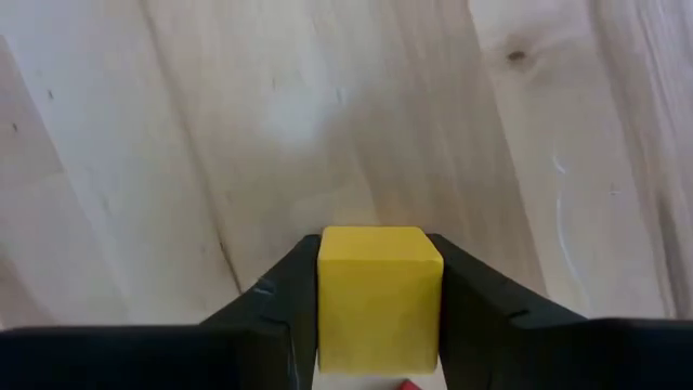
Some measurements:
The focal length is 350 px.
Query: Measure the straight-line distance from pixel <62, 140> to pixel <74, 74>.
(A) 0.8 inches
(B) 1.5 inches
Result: A
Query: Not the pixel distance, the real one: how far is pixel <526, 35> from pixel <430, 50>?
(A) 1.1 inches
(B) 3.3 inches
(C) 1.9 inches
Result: A
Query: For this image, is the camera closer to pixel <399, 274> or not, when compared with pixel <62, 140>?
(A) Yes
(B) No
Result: A
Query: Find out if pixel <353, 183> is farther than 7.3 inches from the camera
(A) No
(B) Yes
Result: A
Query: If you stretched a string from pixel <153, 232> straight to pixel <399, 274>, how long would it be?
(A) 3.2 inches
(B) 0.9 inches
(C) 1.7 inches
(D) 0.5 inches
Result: A
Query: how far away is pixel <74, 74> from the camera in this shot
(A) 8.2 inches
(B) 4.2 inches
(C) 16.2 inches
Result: B
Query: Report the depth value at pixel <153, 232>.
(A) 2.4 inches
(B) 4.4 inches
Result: B
